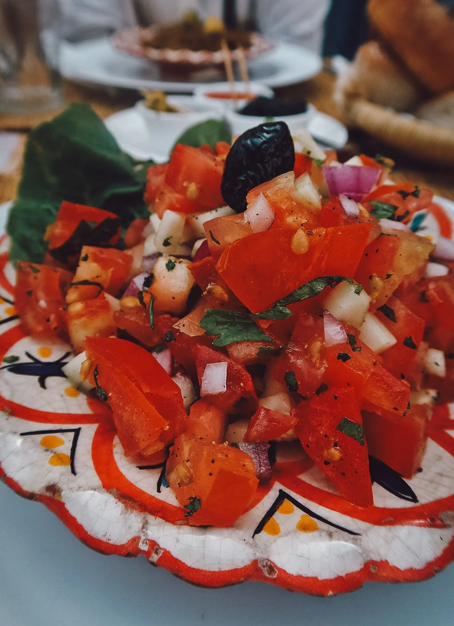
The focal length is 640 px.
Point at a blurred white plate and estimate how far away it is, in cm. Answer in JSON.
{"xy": [151, 77], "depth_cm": 61.2}
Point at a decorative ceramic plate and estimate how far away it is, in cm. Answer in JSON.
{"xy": [183, 55], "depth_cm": 57.8}
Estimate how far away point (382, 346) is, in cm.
22.7
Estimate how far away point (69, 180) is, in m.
0.305
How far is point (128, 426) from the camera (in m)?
0.214
